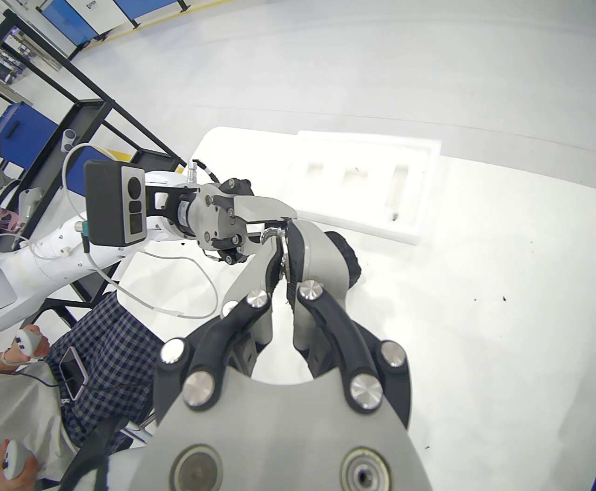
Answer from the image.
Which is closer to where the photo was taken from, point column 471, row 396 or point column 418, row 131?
Point column 471, row 396.

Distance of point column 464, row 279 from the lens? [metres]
0.356 m.

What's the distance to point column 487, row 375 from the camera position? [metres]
0.302 m.

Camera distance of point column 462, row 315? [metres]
0.340 m.

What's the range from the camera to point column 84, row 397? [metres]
0.534 m.

